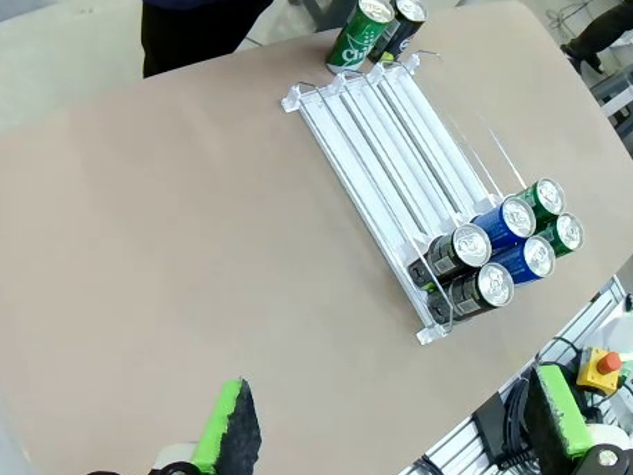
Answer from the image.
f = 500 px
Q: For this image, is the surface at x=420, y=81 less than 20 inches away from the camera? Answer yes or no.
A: no
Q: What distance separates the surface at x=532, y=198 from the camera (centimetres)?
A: 60.3 centimetres
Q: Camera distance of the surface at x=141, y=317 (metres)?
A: 0.525 metres
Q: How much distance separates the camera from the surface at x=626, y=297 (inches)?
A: 39.2 inches
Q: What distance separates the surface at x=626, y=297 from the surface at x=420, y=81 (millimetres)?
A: 704 millimetres
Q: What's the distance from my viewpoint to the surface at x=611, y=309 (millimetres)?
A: 973 millimetres
